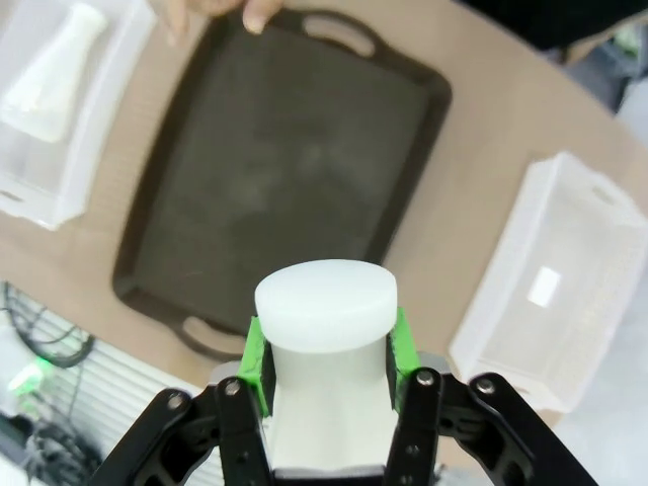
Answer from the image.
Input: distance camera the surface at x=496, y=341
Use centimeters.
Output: 45.7 centimeters.
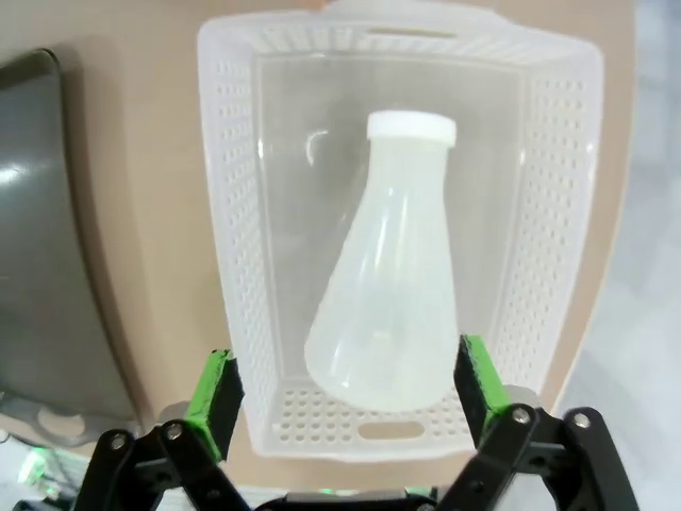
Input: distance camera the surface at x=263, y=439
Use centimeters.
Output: 26.9 centimeters.
